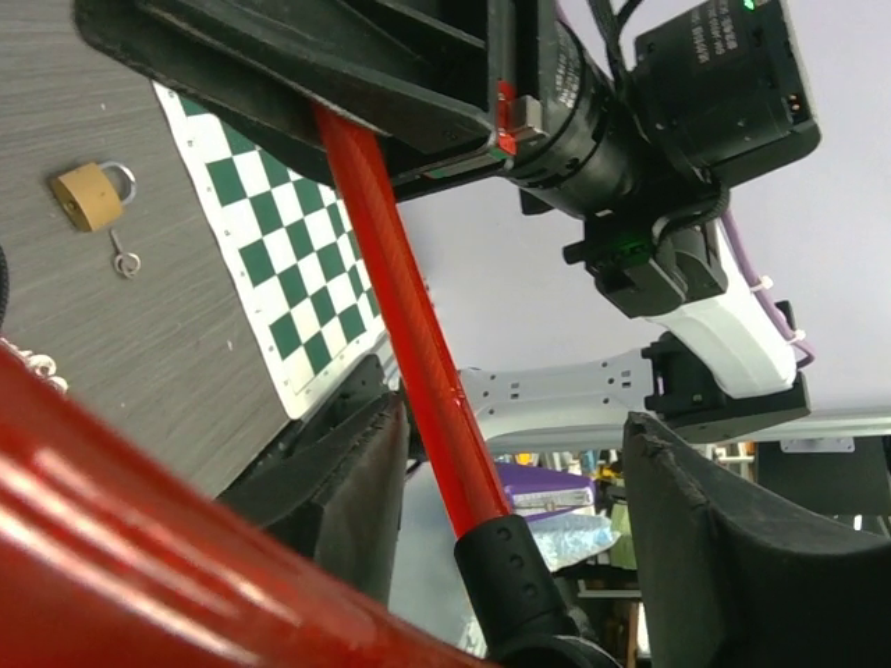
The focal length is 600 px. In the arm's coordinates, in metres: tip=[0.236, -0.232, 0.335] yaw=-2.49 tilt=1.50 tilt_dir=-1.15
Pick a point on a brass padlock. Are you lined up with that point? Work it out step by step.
Brass padlock: pixel (91, 201)
Going straight down, the gripper lands: left of the image
Offset right in the image ~ 0.076 m
Offset up in the image ~ 0.196 m
Image right, in the arm's axes = (cos(yaw), sin(yaw)) = (cos(-2.49), sin(-2.49)) = (-0.795, -0.606)
Image up, in the arm's axes = (-sin(yaw), cos(yaw)) = (0.606, -0.795)
Move = offset right * image right + offset up * image up = 0.076 * (-0.795, -0.606) + 0.196 * (0.606, -0.795) = (0.058, -0.202) m
Goal = tip + move = (0.236, -0.232) + (0.058, -0.202) = (0.294, -0.434) m
Distance to move = sqrt(0.058**2 + (-0.202)**2) = 0.210 m
Lined up (within 0.02 m)? 0.210 >= 0.02, so no
